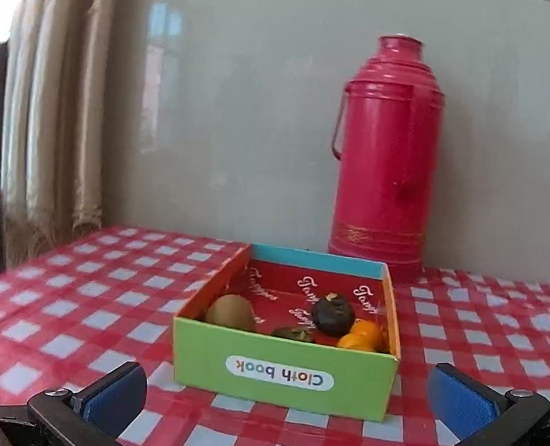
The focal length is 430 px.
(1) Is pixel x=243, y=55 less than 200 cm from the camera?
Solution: Yes
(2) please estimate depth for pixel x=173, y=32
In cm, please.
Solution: Somewhere near 75.7 cm.
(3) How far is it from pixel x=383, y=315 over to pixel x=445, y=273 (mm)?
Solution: It's about 289 mm.
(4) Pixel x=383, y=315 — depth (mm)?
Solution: Estimated at 416 mm.
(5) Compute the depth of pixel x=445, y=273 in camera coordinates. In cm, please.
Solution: Roughly 65.3 cm.
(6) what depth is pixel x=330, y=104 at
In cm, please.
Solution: It's about 71.8 cm away.
